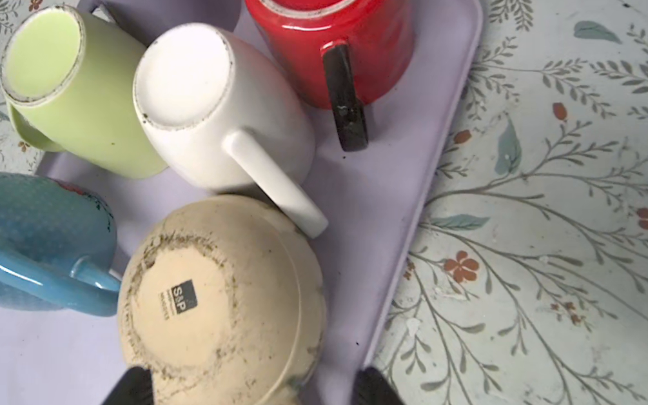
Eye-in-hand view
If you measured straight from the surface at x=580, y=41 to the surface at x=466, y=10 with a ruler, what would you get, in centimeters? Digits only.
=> 6.2
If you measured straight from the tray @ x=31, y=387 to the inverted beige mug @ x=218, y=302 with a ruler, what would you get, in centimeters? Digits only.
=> 20.2
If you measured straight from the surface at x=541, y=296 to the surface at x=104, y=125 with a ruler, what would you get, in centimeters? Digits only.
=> 24.5
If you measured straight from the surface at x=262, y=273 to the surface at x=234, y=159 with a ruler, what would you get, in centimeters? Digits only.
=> 5.2
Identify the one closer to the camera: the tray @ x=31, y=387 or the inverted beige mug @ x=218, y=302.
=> inverted beige mug
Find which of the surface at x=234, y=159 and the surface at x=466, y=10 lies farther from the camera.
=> surface at x=466, y=10
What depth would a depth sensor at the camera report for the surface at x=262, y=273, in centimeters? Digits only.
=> 18.3
